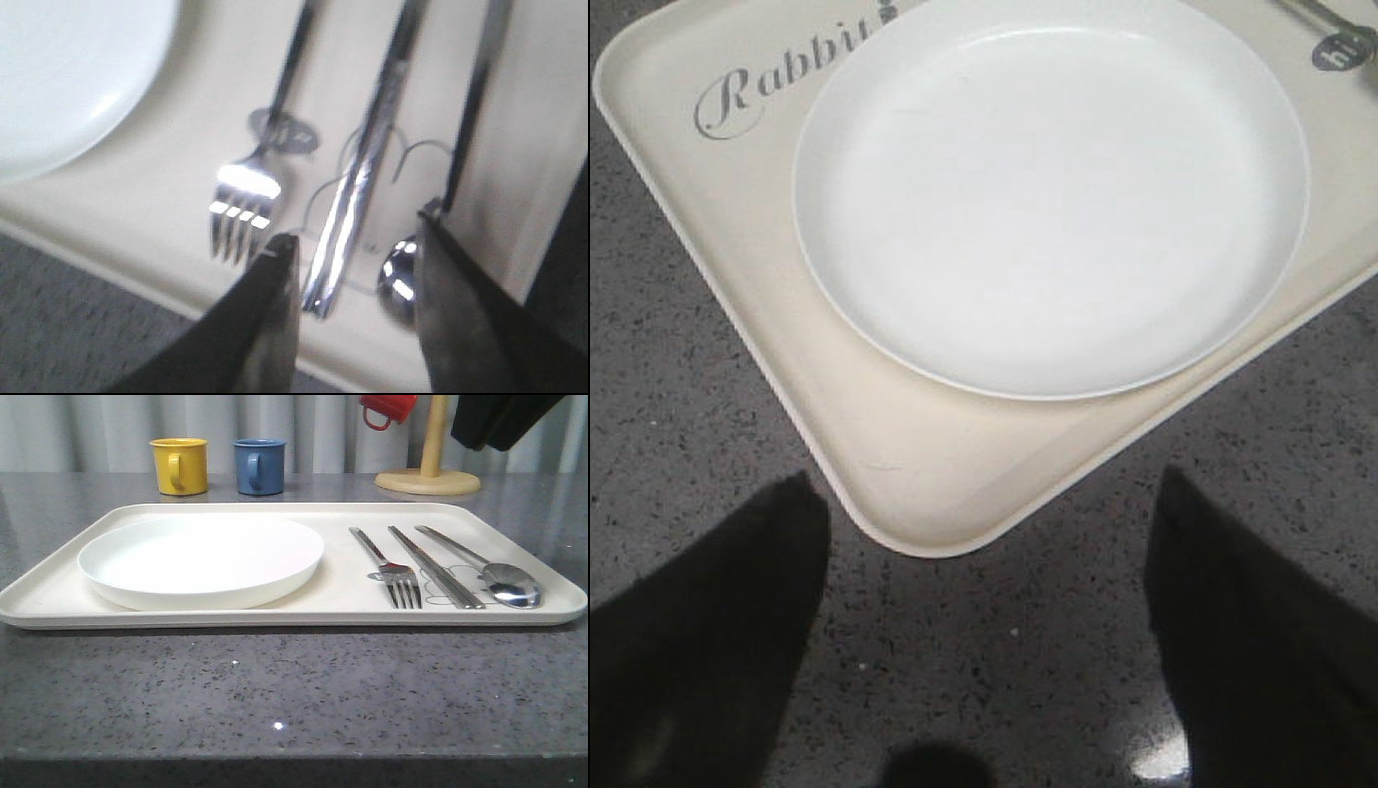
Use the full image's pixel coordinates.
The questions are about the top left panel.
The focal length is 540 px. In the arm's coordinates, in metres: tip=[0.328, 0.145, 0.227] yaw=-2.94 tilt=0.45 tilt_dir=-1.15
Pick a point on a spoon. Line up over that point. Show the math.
Spoon: at (479, 90)
Going straight down, the gripper lands at: (389, 219)
Offset right in the picture ≈ 0.038 m
Offset up in the picture ≈ 0.052 m
Picture right, in the arm's axes = (cos(yaw), sin(yaw)) = (cos(-2.94), sin(-2.94)) = (-0.980, -0.200)
Picture up, in the arm's axes = (-sin(yaw), cos(yaw)) = (0.200, -0.980)
Move = offset right × picture right + offset up × picture up = 0.038 × (-0.980, -0.200) + 0.052 × (0.200, -0.980) = (-0.027, -0.059) m
Target = tip + move = (0.328, 0.145) + (-0.027, -0.059) = (0.301, 0.086) m
Distance to move = √((-0.027)² + (-0.059)²) = 0.065 m
Already lined up (within 0.02 m)? 0.065 ≥ 0.02, so no
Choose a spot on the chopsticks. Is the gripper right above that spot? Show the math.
Chopsticks: at (380, 103)
Going straight down, the gripper lands at: (389, 219)
Offset right in the picture ≈ -0.002 m
Offset up in the picture ≈ 0.048 m
Picture right, in the arm's axes = (cos(yaw), sin(yaw)) = (cos(-2.94), sin(-2.94)) = (-0.980, -0.200)
Picture up, in the arm's axes = (-sin(yaw), cos(yaw)) = (0.200, -0.980)
Move = offset right × picture right + offset up × picture up = -0.002 × (-0.980, -0.200) + 0.048 × (0.200, -0.980) = (0.012, -0.047) m
Target = tip + move = (0.328, 0.145) + (0.012, -0.047) = (0.340, 0.098) m
Distance to move = √(0.012² + (-0.047)²) = 0.049 m
Lined up (within 0.02 m)? 0.049 ≥ 0.02, so no
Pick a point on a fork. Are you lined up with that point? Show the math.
Fork: at (248, 203)
Going straight down, the gripper lands at: (389, 219)
Offset right in the picture ≈ -0.060 m
Offset up in the picture ≈ 0.008 m
Picture right, in the arm's axes = (cos(yaw), sin(yaw)) = (cos(-2.94), sin(-2.94)) = (-0.980, -0.200)
Picture up, in the arm's axes = (-sin(yaw), cos(yaw)) = (0.200, -0.980)
Move = offset right × picture right + offset up × picture up = -0.060 × (-0.980, -0.200) + 0.008 × (0.200, -0.980) = (0.060, 0.004) m
Target = tip + move = (0.328, 0.145) + (0.060, 0.004) = (0.388, 0.149) m
Distance to move = √(0.060² + 0.004²) = 0.060 m
Lined up (within 0.02 m)? 0.060 ≥ 0.02, so no
